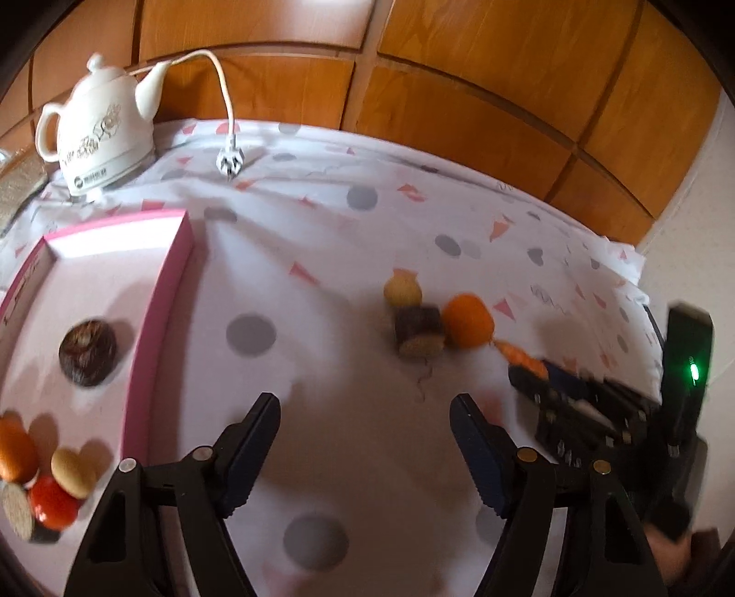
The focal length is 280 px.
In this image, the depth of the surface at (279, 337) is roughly 0.161 meters.
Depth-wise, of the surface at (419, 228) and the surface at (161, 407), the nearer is the surface at (161, 407).
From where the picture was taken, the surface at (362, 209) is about 0.262 meters away.
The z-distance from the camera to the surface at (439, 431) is 0.152 meters.
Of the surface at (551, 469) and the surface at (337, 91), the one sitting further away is the surface at (337, 91).
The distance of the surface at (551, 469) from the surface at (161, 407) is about 0.172 meters.
